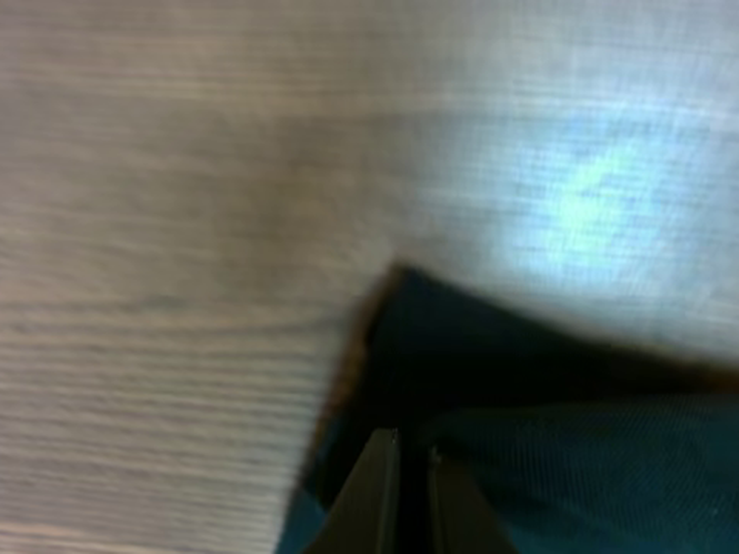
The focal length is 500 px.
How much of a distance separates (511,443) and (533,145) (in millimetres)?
116

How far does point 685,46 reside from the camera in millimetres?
171

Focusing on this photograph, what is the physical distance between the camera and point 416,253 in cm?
20.0

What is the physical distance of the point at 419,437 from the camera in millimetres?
207

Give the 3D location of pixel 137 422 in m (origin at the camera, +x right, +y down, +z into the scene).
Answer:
(-0.103, 0.065, 0.233)

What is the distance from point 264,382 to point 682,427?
17.2 centimetres

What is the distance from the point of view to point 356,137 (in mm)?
196

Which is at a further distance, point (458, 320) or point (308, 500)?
point (308, 500)

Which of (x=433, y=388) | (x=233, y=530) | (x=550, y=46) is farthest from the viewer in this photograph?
(x=233, y=530)

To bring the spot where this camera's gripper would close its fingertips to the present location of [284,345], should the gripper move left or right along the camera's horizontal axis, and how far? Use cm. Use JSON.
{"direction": "left", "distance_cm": 4.4}

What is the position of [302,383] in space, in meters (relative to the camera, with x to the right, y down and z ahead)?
(-0.028, 0.046, 0.217)

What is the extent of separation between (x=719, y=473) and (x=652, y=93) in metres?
0.152

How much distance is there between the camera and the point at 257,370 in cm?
21.9

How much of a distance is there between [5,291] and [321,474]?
0.522ft

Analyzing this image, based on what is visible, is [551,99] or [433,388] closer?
[551,99]

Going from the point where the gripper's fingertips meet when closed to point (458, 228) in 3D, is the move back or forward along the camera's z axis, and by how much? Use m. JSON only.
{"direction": "forward", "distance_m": 0.101}

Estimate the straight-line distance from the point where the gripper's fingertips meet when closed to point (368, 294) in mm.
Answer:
115

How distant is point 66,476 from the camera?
0.800 feet

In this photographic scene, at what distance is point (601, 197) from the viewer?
0.185 m

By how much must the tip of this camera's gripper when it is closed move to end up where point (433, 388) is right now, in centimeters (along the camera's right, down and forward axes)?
(1.9, 1.2, 11.2)

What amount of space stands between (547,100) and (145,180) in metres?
0.163

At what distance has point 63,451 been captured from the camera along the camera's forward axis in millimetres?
242

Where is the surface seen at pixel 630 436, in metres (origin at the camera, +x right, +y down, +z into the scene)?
(0.102, 0.063, 0.187)

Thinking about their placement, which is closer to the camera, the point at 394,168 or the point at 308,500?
the point at 394,168

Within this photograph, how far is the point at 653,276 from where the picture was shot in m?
0.187

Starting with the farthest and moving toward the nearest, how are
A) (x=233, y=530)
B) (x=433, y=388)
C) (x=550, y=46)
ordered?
(x=233, y=530) → (x=433, y=388) → (x=550, y=46)
